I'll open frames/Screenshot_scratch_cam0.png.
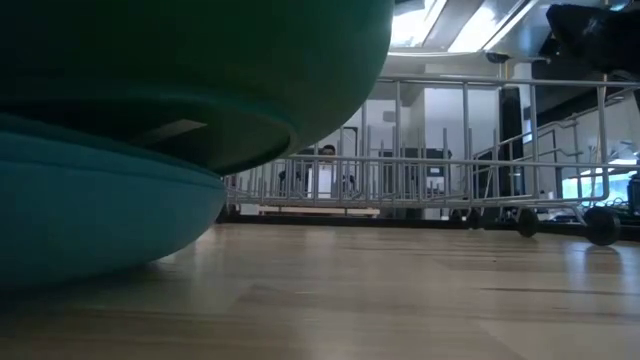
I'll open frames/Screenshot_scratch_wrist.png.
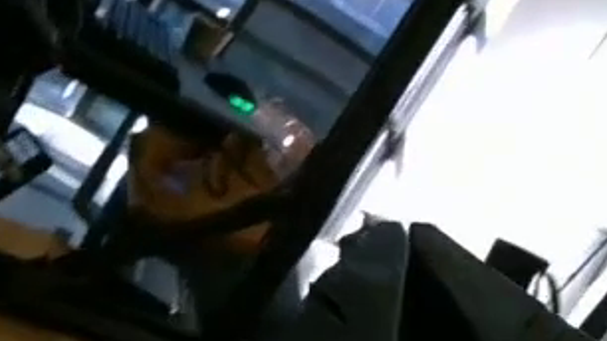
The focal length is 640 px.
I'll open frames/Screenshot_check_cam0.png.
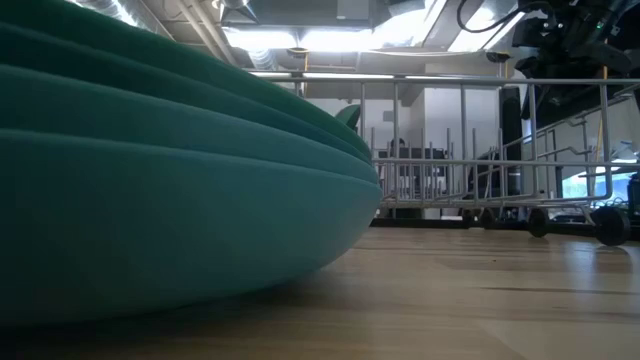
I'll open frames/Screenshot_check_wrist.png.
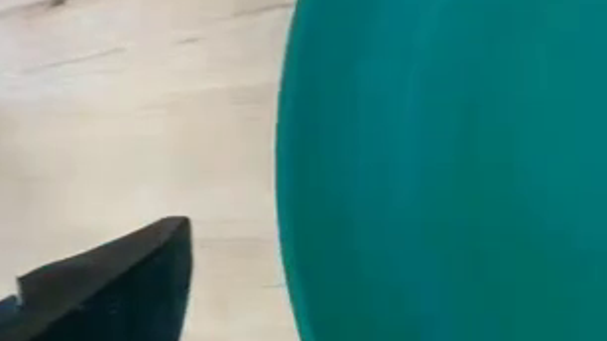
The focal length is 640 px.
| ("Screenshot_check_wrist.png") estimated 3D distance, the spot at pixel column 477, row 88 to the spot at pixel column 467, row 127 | 1 centimeter. |
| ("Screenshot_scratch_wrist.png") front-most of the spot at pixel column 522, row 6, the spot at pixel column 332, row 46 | The spot at pixel column 332, row 46. |
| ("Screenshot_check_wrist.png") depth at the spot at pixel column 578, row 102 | 17 centimeters. |
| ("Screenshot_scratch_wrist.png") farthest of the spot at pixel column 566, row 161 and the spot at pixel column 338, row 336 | The spot at pixel column 566, row 161. |
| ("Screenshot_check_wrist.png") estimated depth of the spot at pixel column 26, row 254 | 23 centimeters. |
